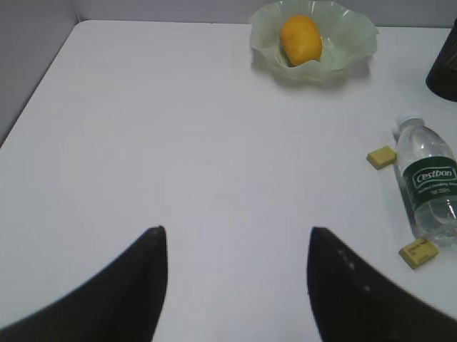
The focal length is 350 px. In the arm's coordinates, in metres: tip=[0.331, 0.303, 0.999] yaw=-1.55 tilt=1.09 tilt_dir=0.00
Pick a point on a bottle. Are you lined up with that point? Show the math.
Bottle: at (425, 159)
Spot straight below the gripper: below the image
Error right in the image ≈ 0.221 m
Error up in the image ≈ 0.201 m
Image right, in the arm's axes = (cos(yaw), sin(yaw)) = (cos(-1.55), sin(-1.55)) = (0.021, -1.000)
Image up, in the arm's axes = (-sin(yaw), cos(yaw)) = (1.000, 0.021)
Move = error right * image right + error up * image up = 0.221 * (0.021, -1.000) + 0.201 * (1.000, 0.021) = (0.206, -0.217) m
Goal = tip + move = (0.331, 0.303) + (0.206, -0.217) = (0.537, 0.086) m
Distance to move = sqrt(0.206^2 + (-0.217)^2) = 0.299 m
Lined up (within 0.02 m)? 0.299 >= 0.02, so no
